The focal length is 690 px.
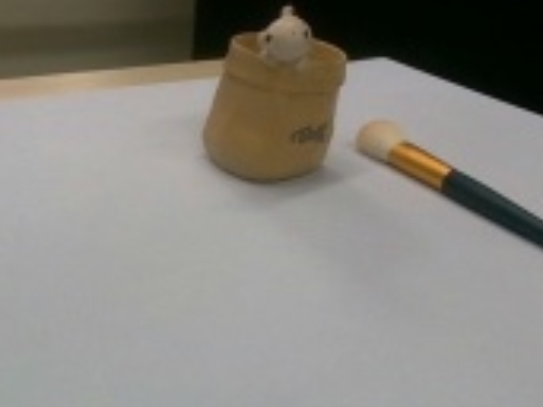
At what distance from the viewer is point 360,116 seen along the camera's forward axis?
57.9cm

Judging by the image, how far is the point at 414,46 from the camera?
45.03 inches

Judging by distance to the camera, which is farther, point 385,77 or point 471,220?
point 385,77

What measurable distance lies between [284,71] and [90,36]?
1512 millimetres

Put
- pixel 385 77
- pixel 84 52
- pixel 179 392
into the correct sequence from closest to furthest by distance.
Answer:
1. pixel 179 392
2. pixel 385 77
3. pixel 84 52

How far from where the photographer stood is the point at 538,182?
50.9cm

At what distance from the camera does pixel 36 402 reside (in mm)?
238

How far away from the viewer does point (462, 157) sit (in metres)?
0.529

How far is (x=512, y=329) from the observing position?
1.106 ft

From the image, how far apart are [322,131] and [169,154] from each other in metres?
0.099

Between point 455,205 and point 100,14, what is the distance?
152.9cm

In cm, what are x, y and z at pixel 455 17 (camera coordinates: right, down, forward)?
(27.5, -28.3, 107.7)

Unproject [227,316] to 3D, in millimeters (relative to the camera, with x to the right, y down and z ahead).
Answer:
(-20, 49, 305)

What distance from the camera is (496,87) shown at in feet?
3.437

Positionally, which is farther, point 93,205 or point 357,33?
point 357,33

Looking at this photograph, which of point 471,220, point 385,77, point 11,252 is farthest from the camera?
point 385,77

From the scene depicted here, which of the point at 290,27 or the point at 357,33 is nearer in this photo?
the point at 290,27

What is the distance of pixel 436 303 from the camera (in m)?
0.345

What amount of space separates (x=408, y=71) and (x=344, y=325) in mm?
477

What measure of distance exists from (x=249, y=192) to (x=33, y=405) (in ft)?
0.691

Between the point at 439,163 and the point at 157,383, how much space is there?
10.84 inches

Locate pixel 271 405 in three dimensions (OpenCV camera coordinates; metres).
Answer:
(-0.001, 0.074, 0.262)

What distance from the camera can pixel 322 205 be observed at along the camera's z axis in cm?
41.8
